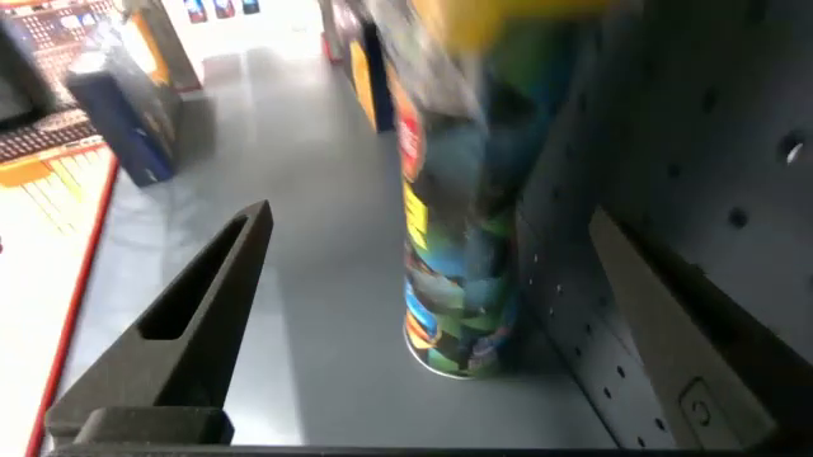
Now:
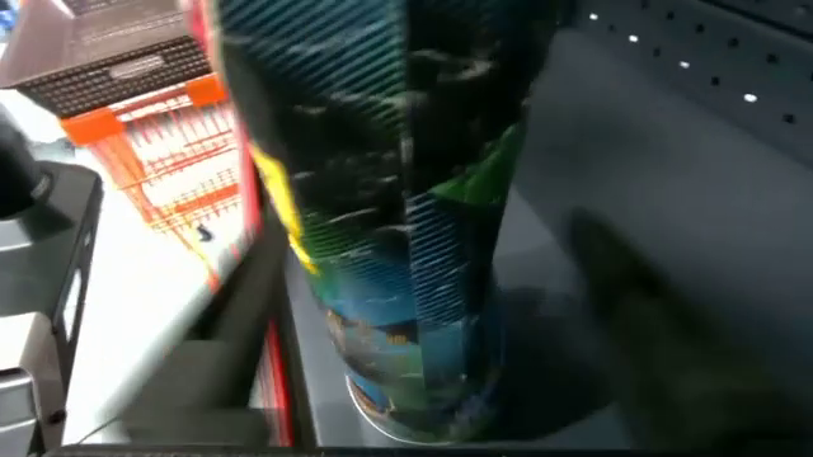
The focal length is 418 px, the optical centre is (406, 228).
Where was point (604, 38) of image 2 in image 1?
hidden
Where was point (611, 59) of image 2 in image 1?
hidden
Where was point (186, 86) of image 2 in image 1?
hidden
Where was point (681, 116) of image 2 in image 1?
hidden
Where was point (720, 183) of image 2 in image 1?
hidden
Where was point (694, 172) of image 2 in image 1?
hidden
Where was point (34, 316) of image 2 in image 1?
out of view
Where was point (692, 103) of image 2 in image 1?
hidden
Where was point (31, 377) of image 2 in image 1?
out of view
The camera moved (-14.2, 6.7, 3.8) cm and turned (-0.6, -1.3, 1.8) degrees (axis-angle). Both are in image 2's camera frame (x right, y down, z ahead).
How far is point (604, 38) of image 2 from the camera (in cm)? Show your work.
Same point in image 1: hidden, so can't triangulate
Depth ≈ 33.3 cm
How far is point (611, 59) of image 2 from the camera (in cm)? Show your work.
Same point in image 1: hidden, so can't triangulate
Depth ≈ 33.1 cm
